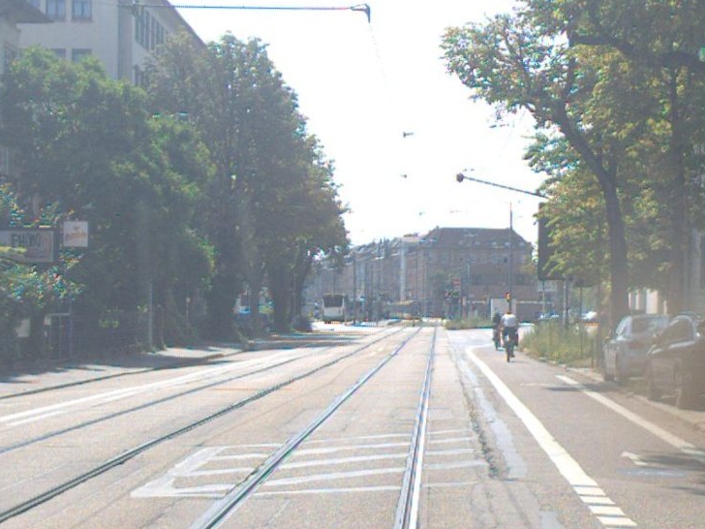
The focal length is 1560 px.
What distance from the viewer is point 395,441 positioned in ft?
61.8

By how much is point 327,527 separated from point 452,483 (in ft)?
9.50

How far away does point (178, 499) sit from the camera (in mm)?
12934

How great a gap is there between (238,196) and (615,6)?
59314mm

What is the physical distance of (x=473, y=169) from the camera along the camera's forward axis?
49.4 m

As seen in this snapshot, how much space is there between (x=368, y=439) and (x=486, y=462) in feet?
9.83

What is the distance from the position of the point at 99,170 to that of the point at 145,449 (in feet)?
120

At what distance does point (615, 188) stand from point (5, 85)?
2416cm

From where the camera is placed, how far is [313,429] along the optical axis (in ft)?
68.5

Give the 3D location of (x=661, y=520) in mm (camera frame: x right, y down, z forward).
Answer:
(2369, 1875, 11813)

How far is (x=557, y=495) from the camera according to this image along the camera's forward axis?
1326 centimetres

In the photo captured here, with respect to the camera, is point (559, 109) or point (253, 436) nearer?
point (253, 436)

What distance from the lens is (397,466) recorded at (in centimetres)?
1577

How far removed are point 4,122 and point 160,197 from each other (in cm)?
688

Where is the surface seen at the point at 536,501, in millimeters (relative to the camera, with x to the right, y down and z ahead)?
(1519, 1869, 12862)

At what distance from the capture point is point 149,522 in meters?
11.5

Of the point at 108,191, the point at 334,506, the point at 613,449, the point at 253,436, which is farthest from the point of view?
the point at 108,191

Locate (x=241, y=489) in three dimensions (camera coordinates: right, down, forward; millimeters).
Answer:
(-969, 1896, 13892)

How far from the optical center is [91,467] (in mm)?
15785

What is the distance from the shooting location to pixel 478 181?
5820cm

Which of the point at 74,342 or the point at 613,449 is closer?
the point at 613,449

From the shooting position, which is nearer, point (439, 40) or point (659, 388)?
point (659, 388)

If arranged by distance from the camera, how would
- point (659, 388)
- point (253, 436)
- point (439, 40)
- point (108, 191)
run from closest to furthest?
point (253, 436) → point (659, 388) → point (439, 40) → point (108, 191)
